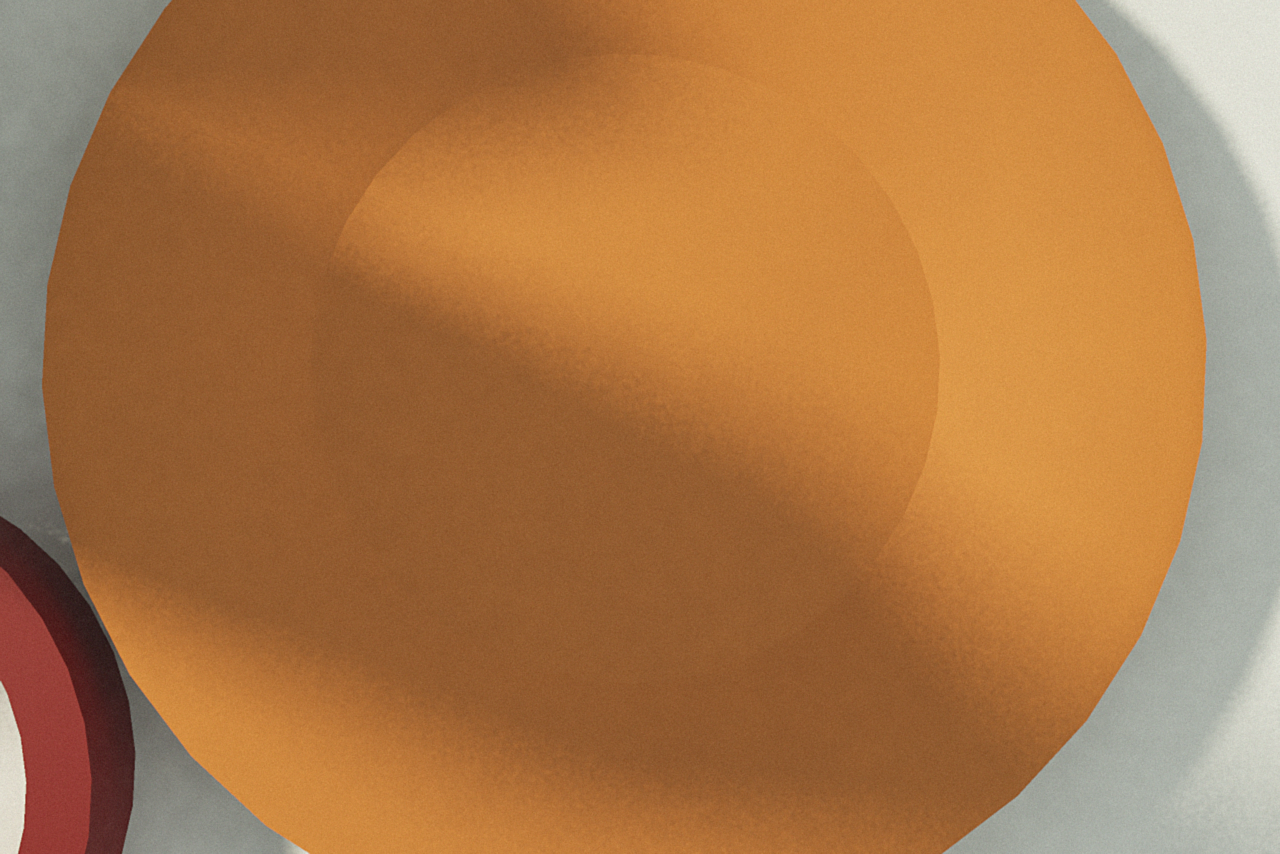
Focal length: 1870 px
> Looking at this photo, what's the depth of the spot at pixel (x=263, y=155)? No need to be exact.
29cm
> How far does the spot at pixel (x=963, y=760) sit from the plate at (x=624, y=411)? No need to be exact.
7cm
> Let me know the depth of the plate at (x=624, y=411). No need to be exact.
30cm
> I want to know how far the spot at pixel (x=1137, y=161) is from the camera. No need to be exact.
28cm
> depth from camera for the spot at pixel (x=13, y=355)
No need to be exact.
30cm
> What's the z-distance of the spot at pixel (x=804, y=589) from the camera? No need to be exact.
30cm
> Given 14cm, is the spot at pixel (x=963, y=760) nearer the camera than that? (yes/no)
No
